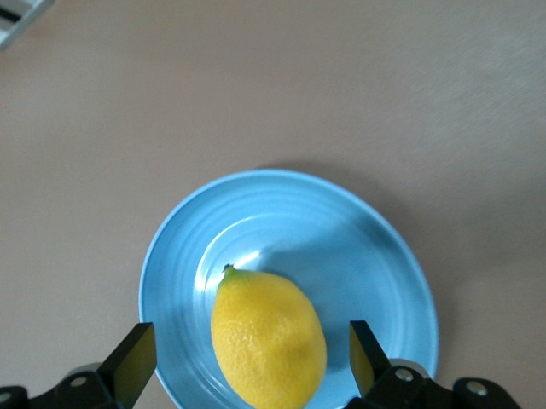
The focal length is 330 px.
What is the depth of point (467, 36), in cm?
18.0
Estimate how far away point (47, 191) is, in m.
0.29
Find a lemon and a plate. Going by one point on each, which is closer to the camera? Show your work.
Lemon: pixel (269, 336), depth ≈ 16.7 cm
Plate: pixel (367, 256), depth ≈ 19.6 cm
Comparison: 16.7 < 19.6
Answer: lemon
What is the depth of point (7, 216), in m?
0.31
